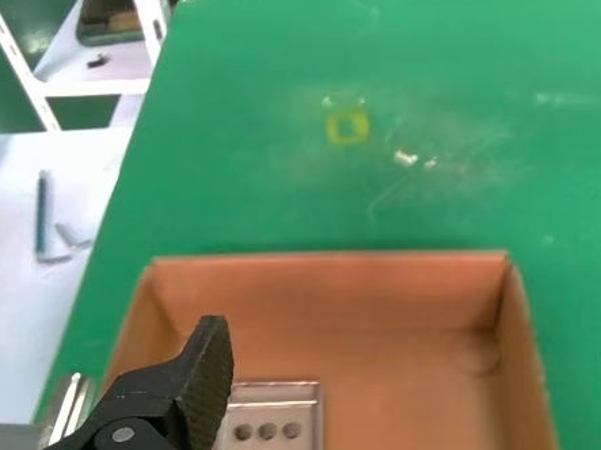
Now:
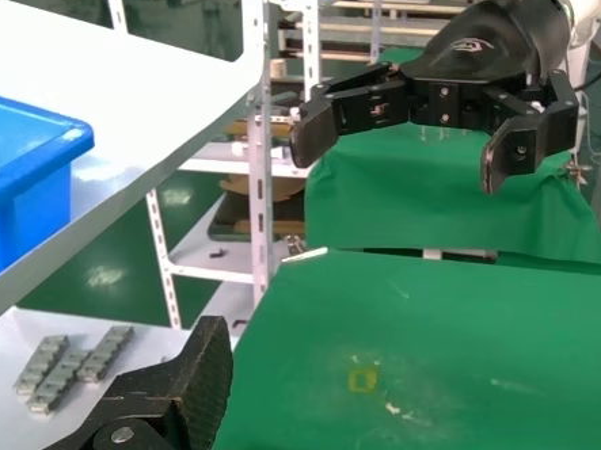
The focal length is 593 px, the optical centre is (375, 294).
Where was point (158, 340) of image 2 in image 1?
[28, 151]
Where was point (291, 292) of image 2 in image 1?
[201, 34]
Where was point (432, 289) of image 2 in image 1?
out of view
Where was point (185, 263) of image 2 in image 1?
[59, 80]
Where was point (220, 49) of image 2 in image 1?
out of view
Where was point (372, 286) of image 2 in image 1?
[322, 7]
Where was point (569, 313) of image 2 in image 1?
out of view
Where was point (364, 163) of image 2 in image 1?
out of view
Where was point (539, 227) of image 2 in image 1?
out of view
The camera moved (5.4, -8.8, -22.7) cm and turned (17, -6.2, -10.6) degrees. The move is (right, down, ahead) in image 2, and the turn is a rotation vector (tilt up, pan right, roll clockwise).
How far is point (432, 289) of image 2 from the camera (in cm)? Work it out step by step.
Match in image 1: out of view, so can't triangulate
Estimated depth ≈ 85.5 cm
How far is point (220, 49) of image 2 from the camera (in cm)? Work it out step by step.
Match in image 1: out of view, so can't triangulate
Estimated depth ≈ 379.8 cm
